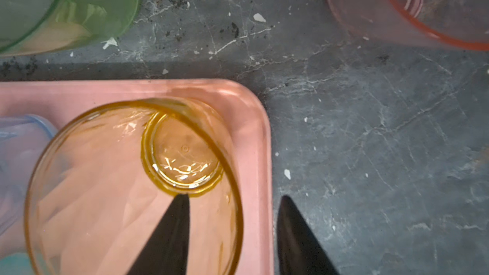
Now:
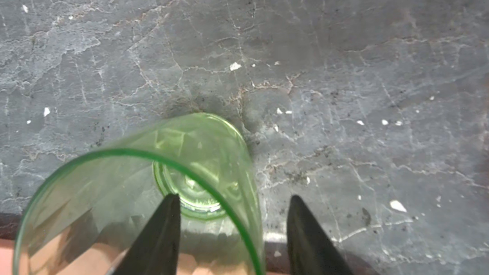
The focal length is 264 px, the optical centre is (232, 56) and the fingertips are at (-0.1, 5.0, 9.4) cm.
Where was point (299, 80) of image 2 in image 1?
out of view
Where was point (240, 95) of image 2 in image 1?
out of view
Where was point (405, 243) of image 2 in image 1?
[266, 48]
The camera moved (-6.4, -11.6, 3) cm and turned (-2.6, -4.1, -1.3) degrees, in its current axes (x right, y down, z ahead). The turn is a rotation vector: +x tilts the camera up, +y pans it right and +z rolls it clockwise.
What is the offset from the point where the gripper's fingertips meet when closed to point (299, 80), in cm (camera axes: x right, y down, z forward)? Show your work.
Match in image 1: out of view, so can't triangulate
Depth ≈ 16.0 cm
Right of the camera = (x − centre x) × depth / focal length = (299 − 232) × 16.0 / 264 = 4.1 cm
Down from the camera = (y − centre y) × depth / focal length = (80 − 56) × 16.0 / 264 = 1.5 cm
From the fingertips = (right, down, depth) − fingertips = (4.1, 1.5, 16.0) − (-0.1, 5.0, 9.4) = (4.2, -3.5, 6.6) cm
Between the fingers? no
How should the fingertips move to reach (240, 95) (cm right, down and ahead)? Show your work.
Match in image 1: out of view, so can't triangulate
Depth ≈ 16.5 cm
Right of the camera = (x − centre x) × depth / focal length = (240 − 232) × 16.5 / 264 = 0.5 cm
Down from the camera = (y − centre y) × depth / focal length = (95 − 56) × 16.5 / 264 = 2.4 cm
From the fingertips = (right, down, depth) − fingertips = (0.5, 2.4, 16.5) − (-0.1, 5.0, 9.4) = (0.6, -2.6, 7.1) cm
Between the fingers? no
